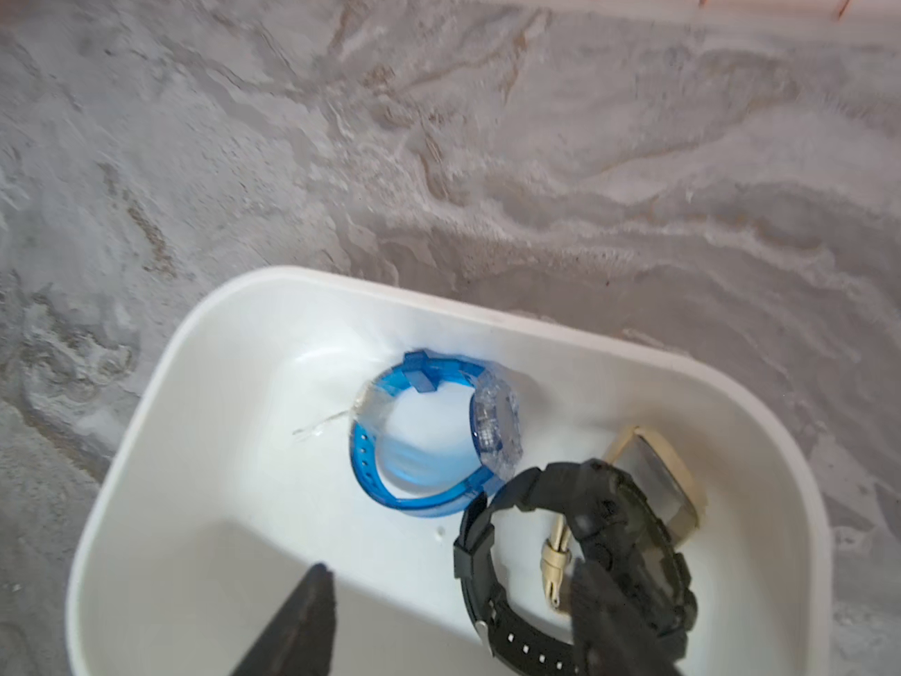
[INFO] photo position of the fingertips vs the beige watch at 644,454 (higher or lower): lower
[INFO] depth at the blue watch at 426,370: 9 inches
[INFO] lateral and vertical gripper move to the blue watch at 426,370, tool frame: left 1 inch, down 1 inch
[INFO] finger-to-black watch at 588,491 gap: 3 inches
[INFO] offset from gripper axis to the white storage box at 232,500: left 4 inches, down 3 inches
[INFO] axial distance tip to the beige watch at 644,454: 3 inches
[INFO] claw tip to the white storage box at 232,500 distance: 7 inches
